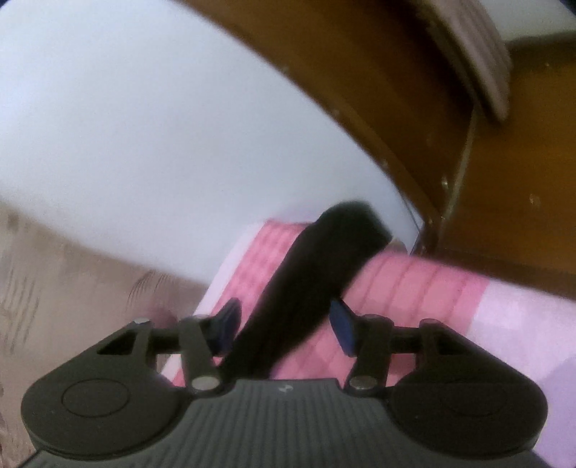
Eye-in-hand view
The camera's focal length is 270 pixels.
The spot at pixel (357, 162) nearer to the lens than the spot at pixel (169, 49)? -> Nope.
The wall seen at (161, 144) nearer to the lens than the spot at pixel (387, 111)? -> Yep.
The spot at pixel (172, 262) nearer to the lens than the spot at pixel (428, 36)? -> Yep.
